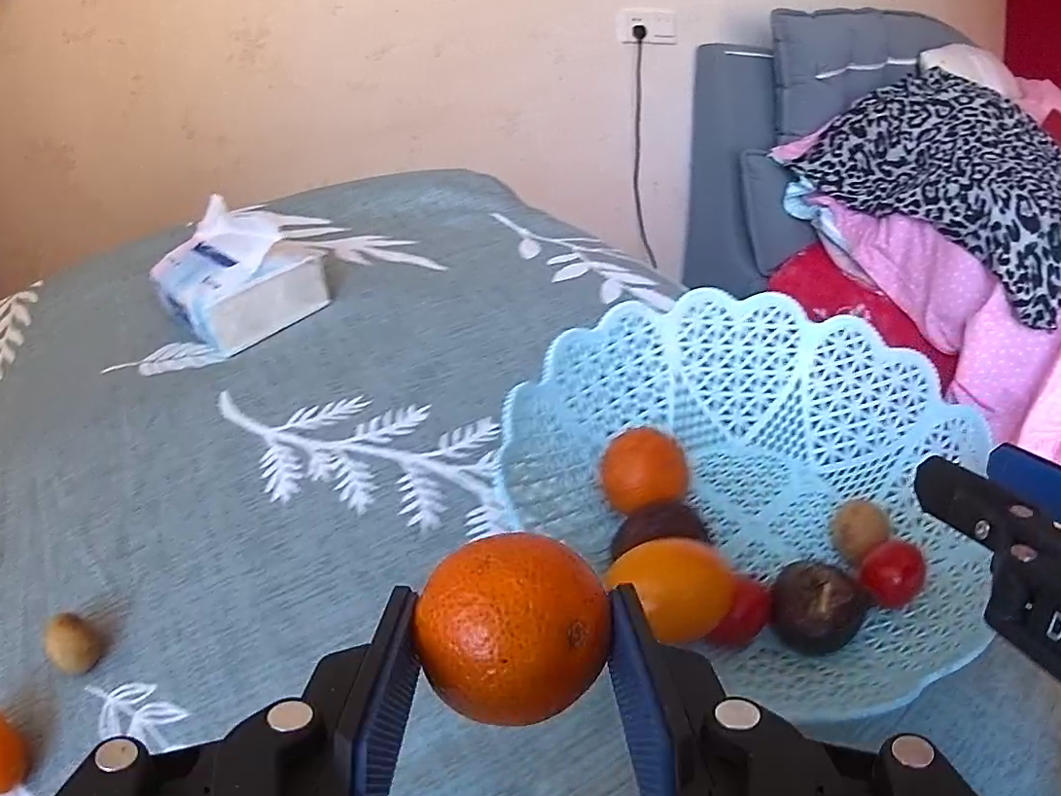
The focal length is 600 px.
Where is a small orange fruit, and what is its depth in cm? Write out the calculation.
Position in the image: (511, 612)
Edge pixels: (414, 629), (608, 629)
Apparent size = 608 − 414 = 194 px
Real size ≈ 3.6 cm
Depth = focal length × real size ÷ apparent size = 600 × 3.6 ÷ 194 = 11.1 cm
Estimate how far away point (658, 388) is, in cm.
28.8
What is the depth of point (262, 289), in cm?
36.4
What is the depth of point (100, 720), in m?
0.181
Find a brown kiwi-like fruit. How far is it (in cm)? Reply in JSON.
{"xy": [667, 520], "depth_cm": 21.7}
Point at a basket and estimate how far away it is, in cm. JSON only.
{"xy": [792, 415], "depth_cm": 28.0}
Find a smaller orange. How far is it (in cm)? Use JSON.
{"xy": [684, 586], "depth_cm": 18.1}
